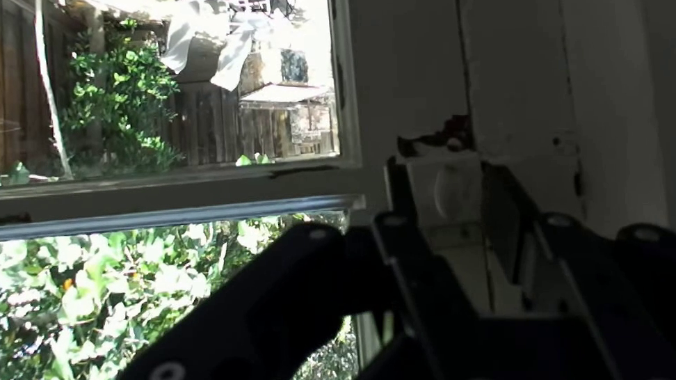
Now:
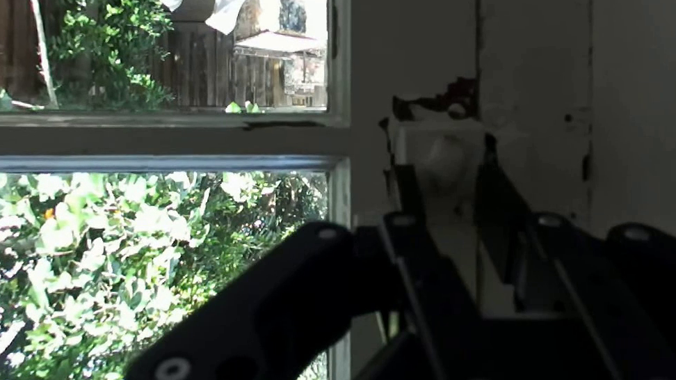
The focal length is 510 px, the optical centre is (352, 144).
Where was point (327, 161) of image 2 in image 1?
[345, 199]
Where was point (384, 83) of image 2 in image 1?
[389, 126]
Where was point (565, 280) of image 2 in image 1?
on the gripper
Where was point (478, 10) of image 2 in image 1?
[464, 54]
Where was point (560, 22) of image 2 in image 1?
[538, 58]
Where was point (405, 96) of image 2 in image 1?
[408, 135]
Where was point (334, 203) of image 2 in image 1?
hidden
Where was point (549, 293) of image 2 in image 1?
on the gripper
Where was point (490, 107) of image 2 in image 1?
[484, 138]
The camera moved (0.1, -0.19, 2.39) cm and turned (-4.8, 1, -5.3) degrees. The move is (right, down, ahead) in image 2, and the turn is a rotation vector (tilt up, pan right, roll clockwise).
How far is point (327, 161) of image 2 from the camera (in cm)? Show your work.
In image 1: (345, 199)
Lens distortion: small
With the camera's turn undone = (345, 199) rotated by (4.8, -1, 5.3) degrees = (333, 155)
Shift in x = 333 - 327 = 6 px, too small to triangulate
Estimated depth ≈ 19.3 cm
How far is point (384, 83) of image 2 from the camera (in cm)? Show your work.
In image 1: (389, 126)
Lens distortion: small
With the camera's turn undone = (389, 126) rotated by (4.8, -1, 5.3) degrees = (384, 86)
Shift in y = 86 - 83 = 3 px, too small to triangulate
Estimated depth ≈ 18.9 cm
